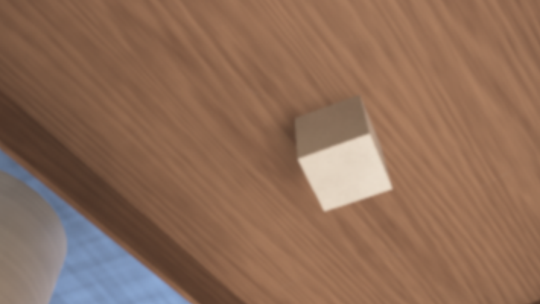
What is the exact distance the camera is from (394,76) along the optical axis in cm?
19.5

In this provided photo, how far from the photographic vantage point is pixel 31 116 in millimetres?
203

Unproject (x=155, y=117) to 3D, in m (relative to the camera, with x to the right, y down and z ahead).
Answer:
(-0.038, -0.011, 0.204)

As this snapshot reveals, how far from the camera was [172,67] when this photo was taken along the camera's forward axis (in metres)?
0.193

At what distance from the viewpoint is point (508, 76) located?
0.195 m

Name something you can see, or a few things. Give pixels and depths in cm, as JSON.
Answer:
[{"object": "cube", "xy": [341, 154], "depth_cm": 18.4}, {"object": "tray", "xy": [294, 14], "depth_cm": 18.3}]

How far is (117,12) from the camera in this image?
0.182m

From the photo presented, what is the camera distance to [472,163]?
8.50 inches

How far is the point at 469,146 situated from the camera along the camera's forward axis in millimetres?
212

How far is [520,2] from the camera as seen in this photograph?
18.1 cm
